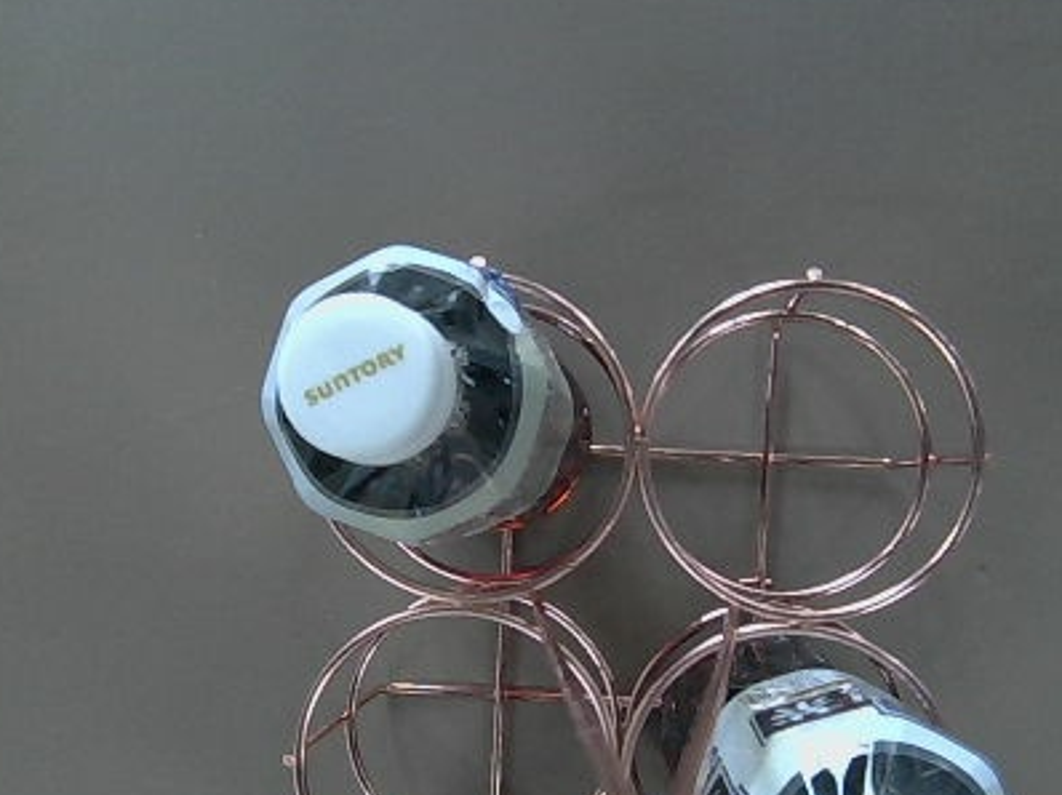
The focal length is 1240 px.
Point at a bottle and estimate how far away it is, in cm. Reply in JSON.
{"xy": [428, 417], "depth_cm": 23.6}
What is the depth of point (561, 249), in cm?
42.8
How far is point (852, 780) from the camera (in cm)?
25.9
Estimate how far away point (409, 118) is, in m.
0.429
